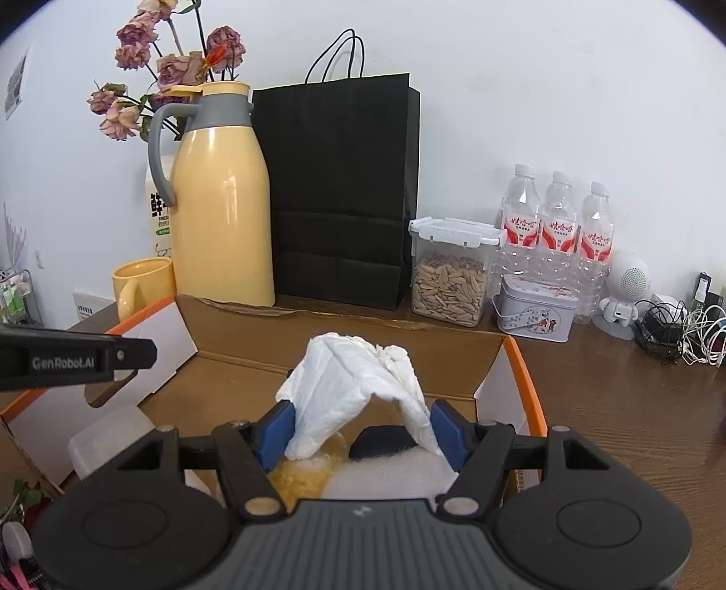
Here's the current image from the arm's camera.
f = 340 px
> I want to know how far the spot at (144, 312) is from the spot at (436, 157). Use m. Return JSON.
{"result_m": 0.461}
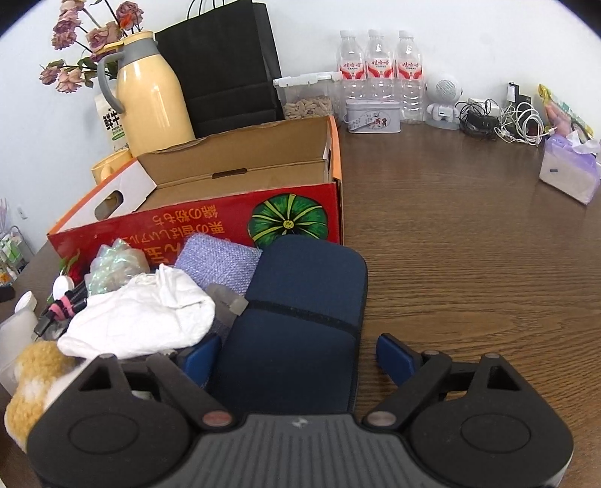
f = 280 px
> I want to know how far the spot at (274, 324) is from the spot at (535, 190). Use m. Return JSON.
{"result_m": 0.401}
